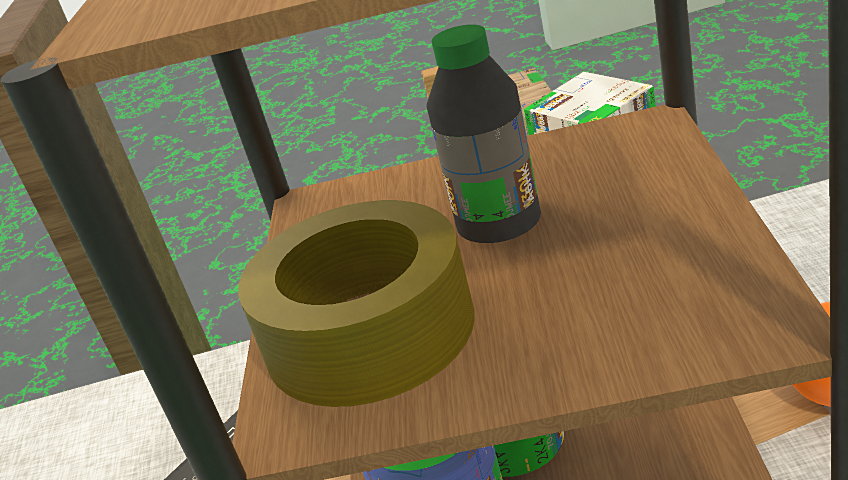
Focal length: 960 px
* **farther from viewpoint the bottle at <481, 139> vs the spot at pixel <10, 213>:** spot at pixel <10, 213>
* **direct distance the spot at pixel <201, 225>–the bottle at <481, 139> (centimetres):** 269
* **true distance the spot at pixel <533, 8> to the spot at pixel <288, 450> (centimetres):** 384
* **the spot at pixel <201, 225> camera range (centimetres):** 311
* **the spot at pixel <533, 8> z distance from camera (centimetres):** 410
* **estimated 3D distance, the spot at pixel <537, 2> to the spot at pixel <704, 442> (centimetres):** 368
